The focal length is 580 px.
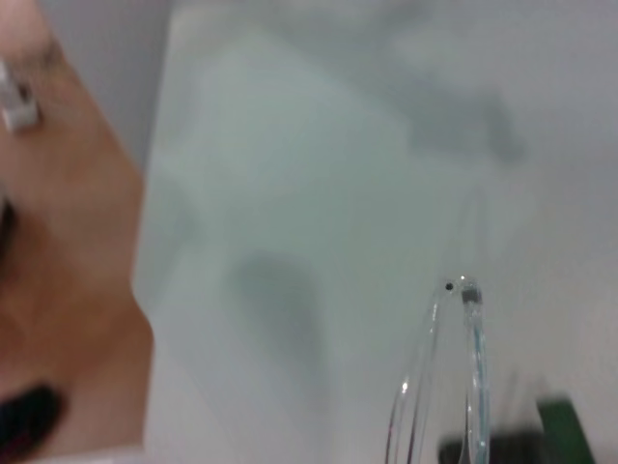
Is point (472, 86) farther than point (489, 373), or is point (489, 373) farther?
point (472, 86)

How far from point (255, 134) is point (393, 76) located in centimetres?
13.3

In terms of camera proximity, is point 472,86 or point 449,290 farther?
point 472,86

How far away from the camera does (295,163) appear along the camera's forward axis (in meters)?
0.467

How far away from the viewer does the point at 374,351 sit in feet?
1.222

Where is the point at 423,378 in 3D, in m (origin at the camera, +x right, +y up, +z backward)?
(0.066, -0.090, -0.362)

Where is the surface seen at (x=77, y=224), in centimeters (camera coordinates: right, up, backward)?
(-39.1, 1.4, -96.7)

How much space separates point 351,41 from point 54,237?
641mm

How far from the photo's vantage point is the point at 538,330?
1.223 feet

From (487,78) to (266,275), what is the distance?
0.846 feet

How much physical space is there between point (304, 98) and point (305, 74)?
3.0 centimetres

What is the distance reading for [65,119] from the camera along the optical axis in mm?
1102

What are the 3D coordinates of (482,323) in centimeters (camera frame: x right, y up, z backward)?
(10.8, -5.8, -37.9)

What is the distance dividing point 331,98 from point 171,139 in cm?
14.1

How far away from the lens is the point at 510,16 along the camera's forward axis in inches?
21.49

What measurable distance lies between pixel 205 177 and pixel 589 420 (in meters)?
0.315

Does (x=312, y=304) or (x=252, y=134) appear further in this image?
(x=252, y=134)

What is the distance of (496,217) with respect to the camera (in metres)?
0.417

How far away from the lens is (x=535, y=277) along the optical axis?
0.392 meters

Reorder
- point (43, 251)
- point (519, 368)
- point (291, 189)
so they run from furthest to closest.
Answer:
point (43, 251)
point (291, 189)
point (519, 368)

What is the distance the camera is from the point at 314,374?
369mm

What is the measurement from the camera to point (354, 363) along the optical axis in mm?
370

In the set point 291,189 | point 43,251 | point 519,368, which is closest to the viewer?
point 519,368
